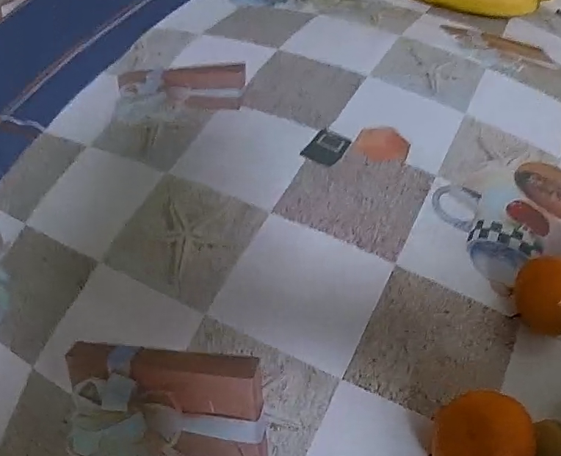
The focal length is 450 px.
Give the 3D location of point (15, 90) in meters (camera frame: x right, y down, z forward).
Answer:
(-0.224, -0.127, 0.321)

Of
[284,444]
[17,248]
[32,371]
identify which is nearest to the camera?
[284,444]

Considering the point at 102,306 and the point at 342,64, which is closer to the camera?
the point at 102,306

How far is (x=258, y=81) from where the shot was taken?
0.288 metres

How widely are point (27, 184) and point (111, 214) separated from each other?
0.253 ft

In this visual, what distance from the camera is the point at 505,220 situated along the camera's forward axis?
21.9cm

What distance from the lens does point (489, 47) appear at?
0.313 meters

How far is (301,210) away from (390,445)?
0.396ft

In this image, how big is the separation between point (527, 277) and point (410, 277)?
0.055 metres

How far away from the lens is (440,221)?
8.68 inches

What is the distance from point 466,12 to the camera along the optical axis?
0.348 meters

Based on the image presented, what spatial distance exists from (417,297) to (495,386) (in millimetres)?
55

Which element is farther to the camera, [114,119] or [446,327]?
[114,119]

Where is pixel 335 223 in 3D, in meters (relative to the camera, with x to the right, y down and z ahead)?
(0.027, -0.002, 0.222)

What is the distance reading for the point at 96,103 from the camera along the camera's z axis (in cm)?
29.2

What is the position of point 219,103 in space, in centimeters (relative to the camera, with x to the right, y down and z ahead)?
(-4.0, -7.9, 27.7)

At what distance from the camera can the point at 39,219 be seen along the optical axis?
0.786 feet

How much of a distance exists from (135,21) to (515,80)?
309mm

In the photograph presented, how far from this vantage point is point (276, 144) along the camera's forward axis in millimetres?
254

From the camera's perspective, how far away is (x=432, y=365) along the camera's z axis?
17.9 centimetres

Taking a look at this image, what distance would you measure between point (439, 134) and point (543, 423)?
17.5 cm

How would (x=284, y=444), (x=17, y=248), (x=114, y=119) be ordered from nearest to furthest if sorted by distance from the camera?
1. (x=284, y=444)
2. (x=17, y=248)
3. (x=114, y=119)
